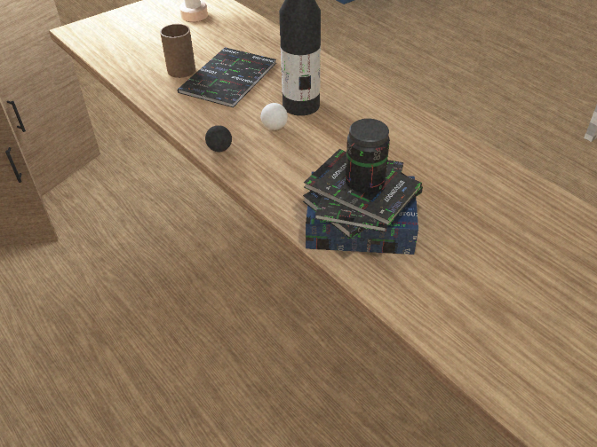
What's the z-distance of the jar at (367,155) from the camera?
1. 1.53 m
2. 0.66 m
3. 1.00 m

3. 1.00 m

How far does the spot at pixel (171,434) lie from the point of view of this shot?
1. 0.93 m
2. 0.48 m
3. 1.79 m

3. 1.79 m

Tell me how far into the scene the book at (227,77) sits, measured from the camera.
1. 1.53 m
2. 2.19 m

1. 1.53 m

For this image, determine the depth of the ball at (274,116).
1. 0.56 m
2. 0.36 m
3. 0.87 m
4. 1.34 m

4. 1.34 m

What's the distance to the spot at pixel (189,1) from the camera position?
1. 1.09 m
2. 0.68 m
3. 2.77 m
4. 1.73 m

4. 1.73 m

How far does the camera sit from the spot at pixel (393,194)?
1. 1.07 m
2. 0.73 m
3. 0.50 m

1. 1.07 m

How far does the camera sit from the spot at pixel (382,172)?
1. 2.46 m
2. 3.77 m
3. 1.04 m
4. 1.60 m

3. 1.04 m

